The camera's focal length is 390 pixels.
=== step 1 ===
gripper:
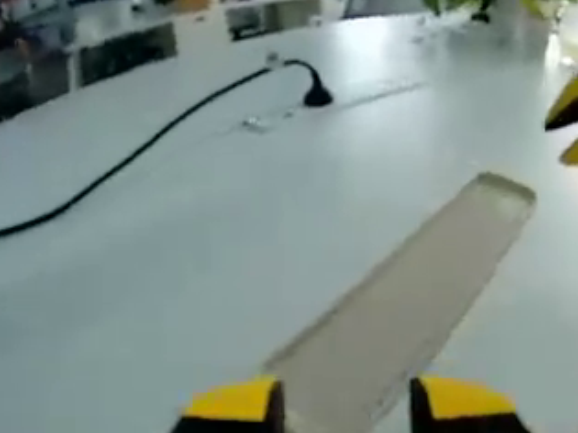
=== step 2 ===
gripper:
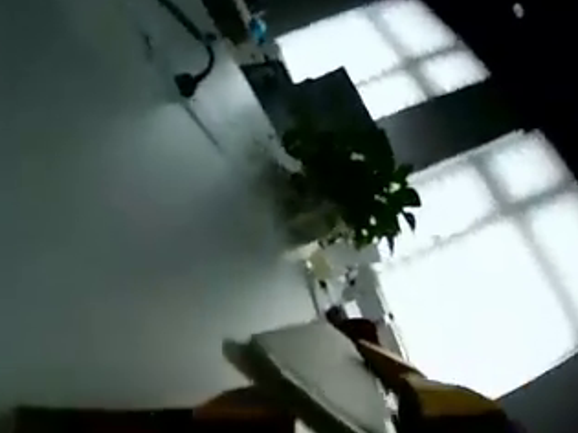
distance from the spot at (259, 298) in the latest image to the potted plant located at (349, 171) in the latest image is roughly 64.4 cm
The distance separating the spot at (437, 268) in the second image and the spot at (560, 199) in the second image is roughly 111.0 cm.
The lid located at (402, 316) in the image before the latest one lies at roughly 18.8 cm from the camera.
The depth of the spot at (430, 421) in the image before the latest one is 8.1 cm.
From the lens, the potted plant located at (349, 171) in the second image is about 104.5 cm away.
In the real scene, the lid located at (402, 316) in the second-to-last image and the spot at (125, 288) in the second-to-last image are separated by 17.0 cm, point to point.
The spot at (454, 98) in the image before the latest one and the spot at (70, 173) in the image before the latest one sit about 47.6 cm from each other.
